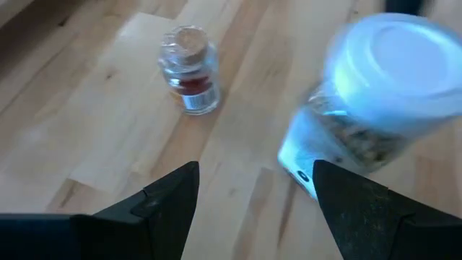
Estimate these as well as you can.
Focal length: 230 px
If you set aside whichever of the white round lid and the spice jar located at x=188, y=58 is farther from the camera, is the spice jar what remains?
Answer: no
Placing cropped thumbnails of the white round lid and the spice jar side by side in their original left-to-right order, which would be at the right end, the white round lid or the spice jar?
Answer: the white round lid
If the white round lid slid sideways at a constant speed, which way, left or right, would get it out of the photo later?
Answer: left
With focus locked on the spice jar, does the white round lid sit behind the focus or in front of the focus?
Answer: in front of the focus
